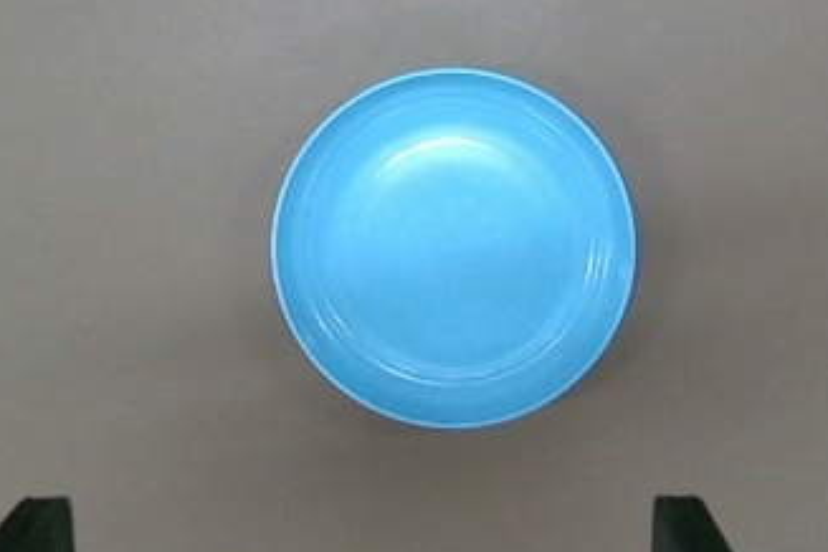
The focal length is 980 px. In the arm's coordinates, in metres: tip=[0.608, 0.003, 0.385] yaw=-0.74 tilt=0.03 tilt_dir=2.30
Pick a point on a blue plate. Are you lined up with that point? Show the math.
Blue plate: pixel (457, 244)
Going straight down, the gripper lands at: (431, 200)
Offset right in the image ≈ 0.014 m
Offset up in the image ≈ -0.025 m
Image right, in the arm's axes = (cos(yaw), sin(yaw)) = (cos(-0.74), sin(-0.74)) = (0.738, -0.674)
Image up, in the arm's axes = (-sin(yaw), cos(yaw)) = (0.674, 0.738)
Move = offset right * image right + offset up * image up = 0.014 * (0.738, -0.674) + (-0.025) * (0.674, 0.738) = (-0.007, -0.028) m
Goal = tip + move = (0.608, 0.003) + (-0.007, -0.028) = (0.601, -0.025) m
Length of the move = sqrt((-0.007)^2 + (-0.028)^2) = 0.029 m
Lined up (within 0.02 m)? 0.029 >= 0.02, so no
